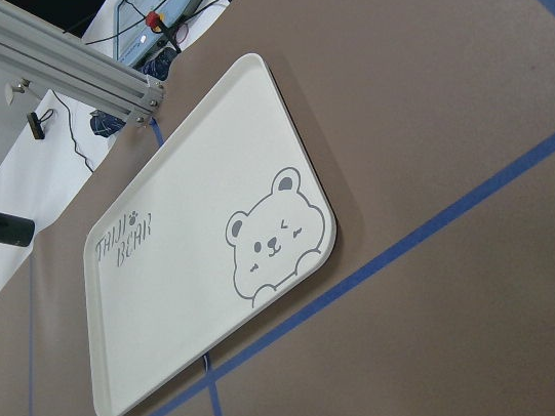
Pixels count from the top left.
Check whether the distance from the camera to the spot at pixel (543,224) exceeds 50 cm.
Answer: no
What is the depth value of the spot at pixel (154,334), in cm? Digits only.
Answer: 51.5
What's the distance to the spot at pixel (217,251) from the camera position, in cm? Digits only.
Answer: 47.3
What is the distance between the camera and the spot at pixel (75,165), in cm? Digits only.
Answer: 108.3
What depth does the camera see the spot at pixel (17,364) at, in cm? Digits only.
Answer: 76.6
